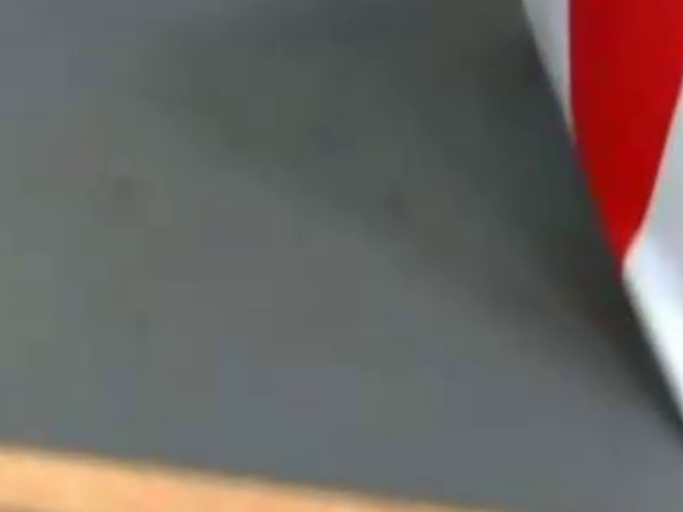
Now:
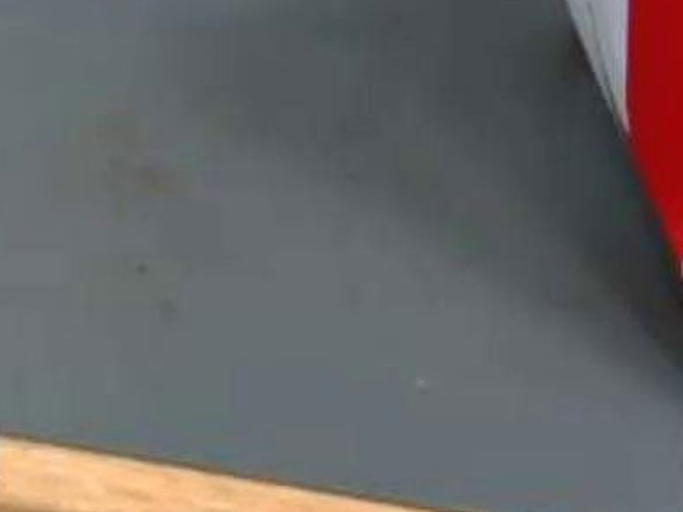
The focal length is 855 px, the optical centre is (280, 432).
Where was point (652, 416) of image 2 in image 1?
[598, 409]
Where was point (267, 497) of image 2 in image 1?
[235, 495]
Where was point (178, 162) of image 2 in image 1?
[152, 174]
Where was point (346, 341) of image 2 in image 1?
[311, 345]
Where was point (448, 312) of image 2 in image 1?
[408, 315]
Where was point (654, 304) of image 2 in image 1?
[603, 301]
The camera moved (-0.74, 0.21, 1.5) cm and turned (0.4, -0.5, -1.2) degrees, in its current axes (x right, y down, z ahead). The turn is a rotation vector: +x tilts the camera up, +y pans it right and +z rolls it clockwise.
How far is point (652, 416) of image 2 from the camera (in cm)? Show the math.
Match in image 1: (598, 409)
Lens distortion: small
Corrected for the turn = (598, 409) rotated by (-0.4, 0.5, 1.2) degrees = (607, 422)
Parallax in x = 607 - 652 = -45 px
Pixels from centre = 607 - 280 = 327 px
Depth = (focal length × move right - pixels from centre × move ahead) / parallax = (855 × (-0.74) - 327 × 1.5) / (-45) = (-632.7 - 490.5) / (-45) = -1123.2 / (-45) = 25.0 cm
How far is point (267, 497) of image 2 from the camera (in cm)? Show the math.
Match in image 1: (235, 495)
Lens distortion: small, but non-square pixels can throw off triangulation
Depth ≈ 22.9 cm
